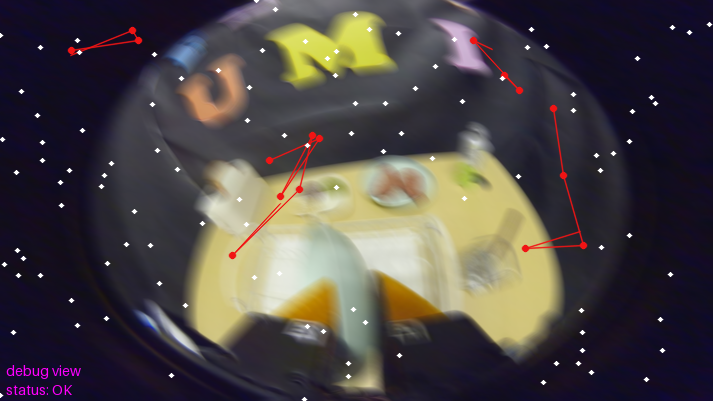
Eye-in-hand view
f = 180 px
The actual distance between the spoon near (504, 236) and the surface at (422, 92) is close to 57.4 cm.
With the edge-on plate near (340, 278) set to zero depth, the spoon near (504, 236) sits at 13.3 cm.
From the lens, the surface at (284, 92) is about 44.2 cm away.
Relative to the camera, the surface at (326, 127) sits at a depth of 59.1 cm.
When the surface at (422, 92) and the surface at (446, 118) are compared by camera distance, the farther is the surface at (446, 118).
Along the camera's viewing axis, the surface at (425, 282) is 32.8 cm out.
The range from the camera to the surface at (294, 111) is 51.4 cm.
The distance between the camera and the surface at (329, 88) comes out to 45.9 cm.
